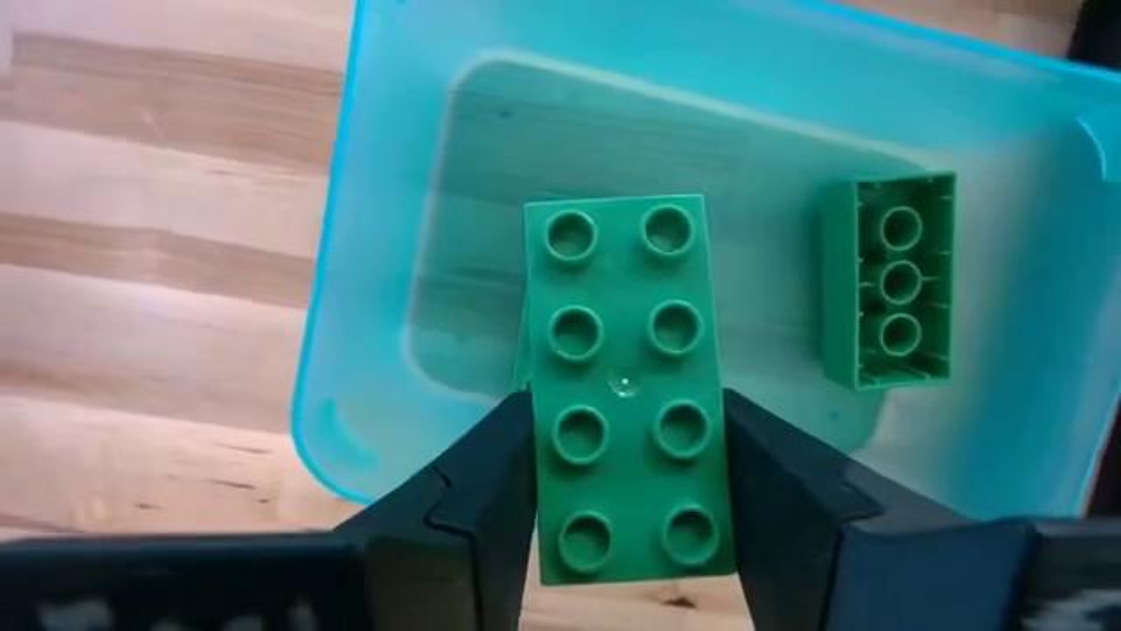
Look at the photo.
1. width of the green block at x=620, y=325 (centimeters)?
approx. 3.1 centimeters
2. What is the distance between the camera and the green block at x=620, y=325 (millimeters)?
approx. 96 millimeters
